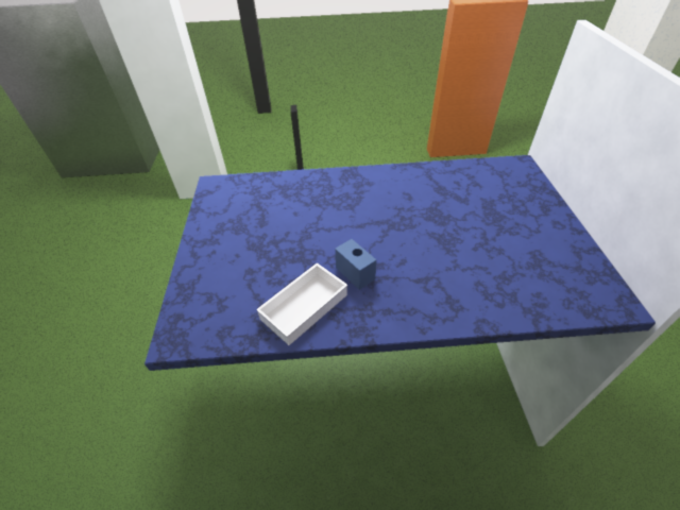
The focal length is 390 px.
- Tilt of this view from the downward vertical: 44 deg
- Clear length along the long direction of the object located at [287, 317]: 158 millimeters
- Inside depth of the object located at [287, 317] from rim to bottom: 31 millimeters
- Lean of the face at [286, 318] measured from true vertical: 90 deg
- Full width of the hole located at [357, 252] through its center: 23 millimeters
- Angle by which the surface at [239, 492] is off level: 0 deg
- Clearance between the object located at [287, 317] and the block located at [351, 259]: 28 millimeters
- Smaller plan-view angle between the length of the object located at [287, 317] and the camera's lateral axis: 47 deg
